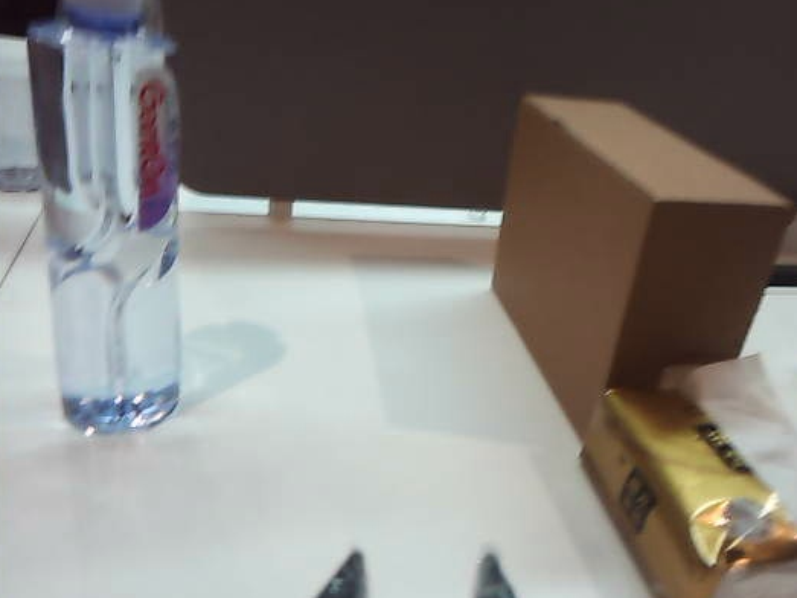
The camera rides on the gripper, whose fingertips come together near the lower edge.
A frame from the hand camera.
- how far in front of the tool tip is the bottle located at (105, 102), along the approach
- 25.1 centimeters
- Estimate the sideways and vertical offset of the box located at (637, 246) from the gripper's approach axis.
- right 8.8 centimeters and down 7.9 centimeters
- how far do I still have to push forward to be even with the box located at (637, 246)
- 28.5 centimeters
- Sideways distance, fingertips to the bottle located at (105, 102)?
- left 16.6 centimeters
